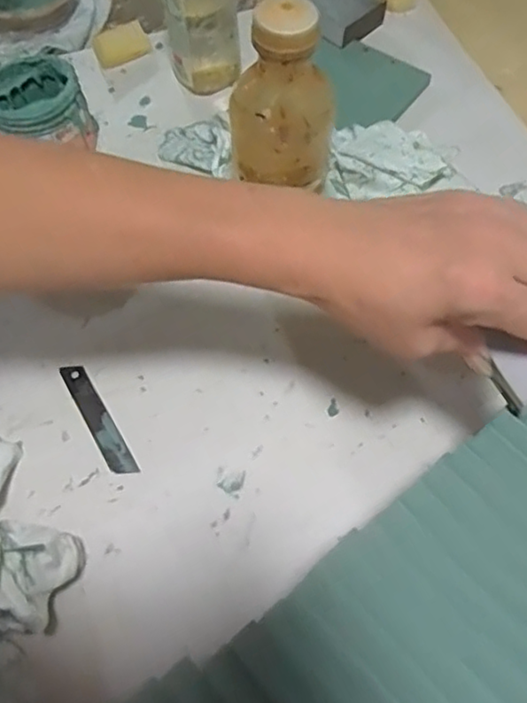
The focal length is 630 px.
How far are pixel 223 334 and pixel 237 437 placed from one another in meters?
0.083

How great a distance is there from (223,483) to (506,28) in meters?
0.548

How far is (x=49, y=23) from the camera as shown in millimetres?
680

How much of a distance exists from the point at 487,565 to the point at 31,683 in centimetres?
27.6

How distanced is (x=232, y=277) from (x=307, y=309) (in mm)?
204

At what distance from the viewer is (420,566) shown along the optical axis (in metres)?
0.298

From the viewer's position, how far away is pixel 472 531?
30.3cm

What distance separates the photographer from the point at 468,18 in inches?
25.17

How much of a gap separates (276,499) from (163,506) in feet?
0.252

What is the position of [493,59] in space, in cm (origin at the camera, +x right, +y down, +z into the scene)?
(23.4, -29.8, 61.7)

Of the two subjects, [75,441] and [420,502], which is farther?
[75,441]

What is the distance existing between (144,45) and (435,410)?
0.475 metres

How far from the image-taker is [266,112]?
388 millimetres

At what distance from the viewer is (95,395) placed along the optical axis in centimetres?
47.6

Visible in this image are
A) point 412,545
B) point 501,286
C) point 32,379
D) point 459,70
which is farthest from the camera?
point 459,70

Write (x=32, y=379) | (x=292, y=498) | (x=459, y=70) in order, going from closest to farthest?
(x=292, y=498) → (x=32, y=379) → (x=459, y=70)

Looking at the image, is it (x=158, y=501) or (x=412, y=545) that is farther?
(x=158, y=501)

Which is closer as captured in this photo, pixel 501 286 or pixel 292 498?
pixel 501 286

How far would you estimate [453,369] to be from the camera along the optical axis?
0.475m

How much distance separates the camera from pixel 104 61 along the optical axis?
63.7 cm

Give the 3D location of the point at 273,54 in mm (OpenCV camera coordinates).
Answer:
(6, -176, 357)

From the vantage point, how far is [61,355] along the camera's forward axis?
492mm

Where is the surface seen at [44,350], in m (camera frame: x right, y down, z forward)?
(-0.171, -0.003, 0.495)
